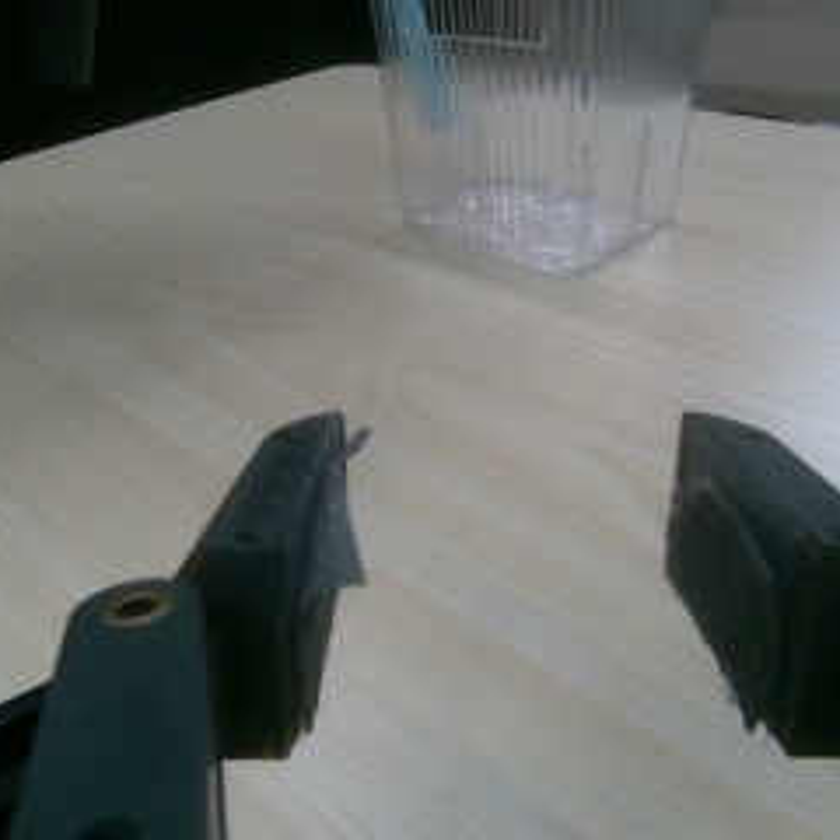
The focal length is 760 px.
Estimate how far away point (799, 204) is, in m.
0.347
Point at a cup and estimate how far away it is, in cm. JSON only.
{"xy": [544, 124], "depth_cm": 27.8}
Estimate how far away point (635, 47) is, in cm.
26.3
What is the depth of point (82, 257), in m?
0.348
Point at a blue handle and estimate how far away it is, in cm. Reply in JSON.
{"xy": [411, 54], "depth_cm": 29.8}
